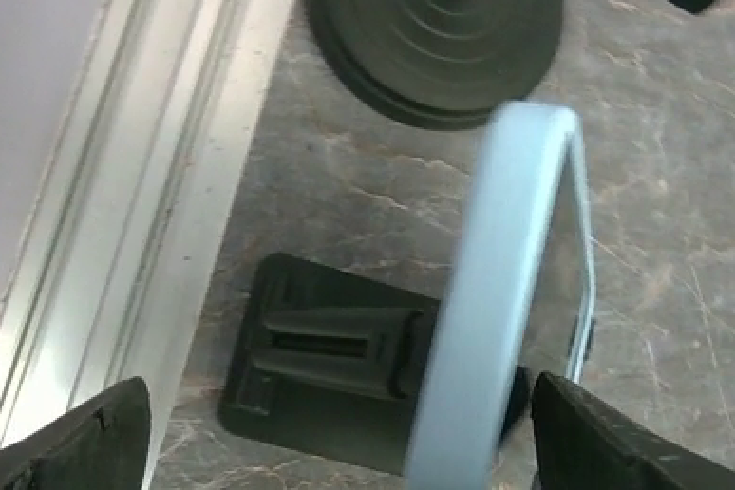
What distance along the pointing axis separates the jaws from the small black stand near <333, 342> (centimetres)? 5.8
